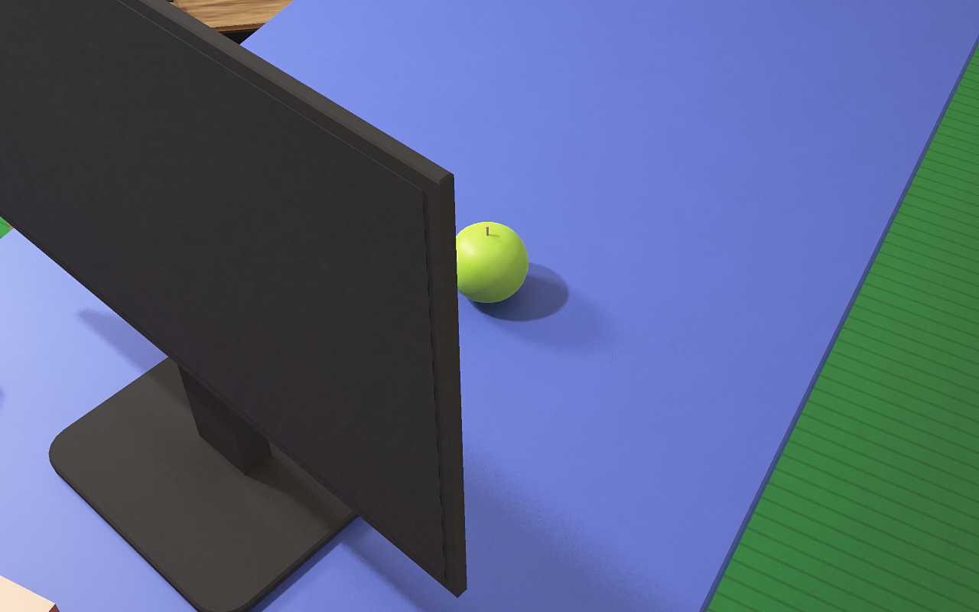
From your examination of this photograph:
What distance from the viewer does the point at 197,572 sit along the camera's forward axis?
2.611ft

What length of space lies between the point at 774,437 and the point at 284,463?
1.218 ft

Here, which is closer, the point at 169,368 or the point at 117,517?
the point at 117,517

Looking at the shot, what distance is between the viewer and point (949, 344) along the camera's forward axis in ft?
6.923

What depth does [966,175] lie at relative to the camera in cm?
243.0

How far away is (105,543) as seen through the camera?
823 mm

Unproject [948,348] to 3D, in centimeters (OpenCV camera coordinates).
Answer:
(83.4, 7.7, 210.4)

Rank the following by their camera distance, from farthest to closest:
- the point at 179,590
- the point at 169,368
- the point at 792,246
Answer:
the point at 792,246 → the point at 169,368 → the point at 179,590

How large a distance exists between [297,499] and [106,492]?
0.140 meters

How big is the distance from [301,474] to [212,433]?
0.237 ft

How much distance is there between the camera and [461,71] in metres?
1.207

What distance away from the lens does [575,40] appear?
1245mm

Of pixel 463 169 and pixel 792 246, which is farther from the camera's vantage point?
pixel 463 169

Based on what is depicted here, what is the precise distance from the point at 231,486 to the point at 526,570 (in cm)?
22.4

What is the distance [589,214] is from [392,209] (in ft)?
1.990

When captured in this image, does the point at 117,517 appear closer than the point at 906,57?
Yes

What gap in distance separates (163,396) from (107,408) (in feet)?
0.139

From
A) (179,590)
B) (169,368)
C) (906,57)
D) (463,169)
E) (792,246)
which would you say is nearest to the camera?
(179,590)

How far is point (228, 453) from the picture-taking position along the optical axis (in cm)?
84.9

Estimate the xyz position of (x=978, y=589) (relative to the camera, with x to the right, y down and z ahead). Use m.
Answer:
(0.750, 0.434, 1.772)

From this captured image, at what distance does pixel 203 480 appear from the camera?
0.848m

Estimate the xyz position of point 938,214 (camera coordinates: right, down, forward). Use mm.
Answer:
(913, -186, 2348)

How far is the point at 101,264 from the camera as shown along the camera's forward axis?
0.773 meters
